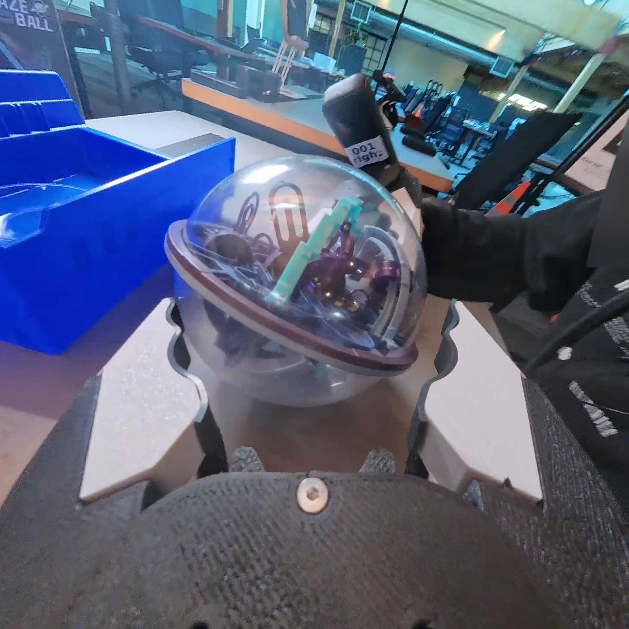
What's the 3D distance the point at column 166, row 130 to the point at column 504, row 124? (Unit: inches) About 197.8 in.
What is the distance between the camera and the point at column 504, row 124? (Unit: inches) About 149.5 in.
How far into the scene is the point at column 166, row 130, counting from the camera? (Unit: inches) About 22.2 in.
